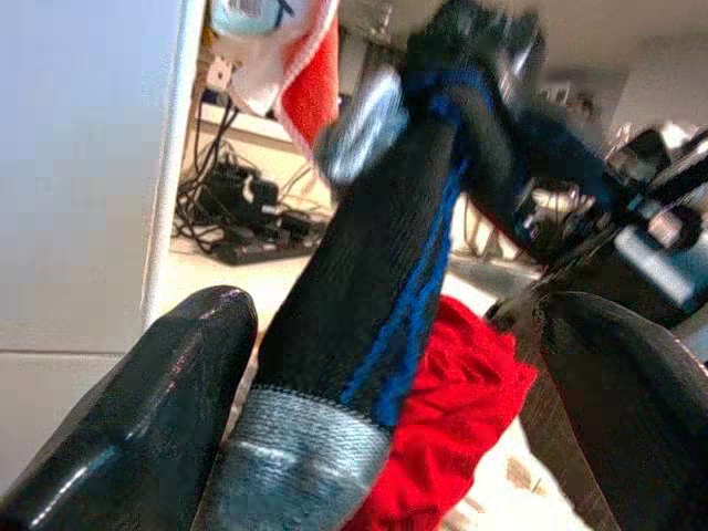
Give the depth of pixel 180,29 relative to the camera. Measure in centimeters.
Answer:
Around 21.8 cm
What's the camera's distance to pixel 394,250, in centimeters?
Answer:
Around 9.7 cm
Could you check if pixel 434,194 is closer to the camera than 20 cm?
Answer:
Yes
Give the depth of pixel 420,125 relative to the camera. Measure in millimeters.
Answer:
Around 124 mm
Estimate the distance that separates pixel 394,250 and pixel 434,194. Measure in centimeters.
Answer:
Around 2.0 cm
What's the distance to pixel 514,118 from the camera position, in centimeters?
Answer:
Around 14.0 cm
